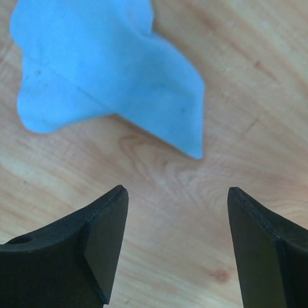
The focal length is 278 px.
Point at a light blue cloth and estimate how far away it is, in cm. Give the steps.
Position in the image: (108, 83)
Edges: (22, 79), (202, 79)
Size in pixels = 202 − 22 = 180 px
Physical size ≈ 9.6 cm
Depth = focal length × physical size ÷ size in pixels = 278 × 9.6 ÷ 180 = 14.8 cm
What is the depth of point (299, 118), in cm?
18.0
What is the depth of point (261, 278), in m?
0.09
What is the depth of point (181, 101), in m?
0.15
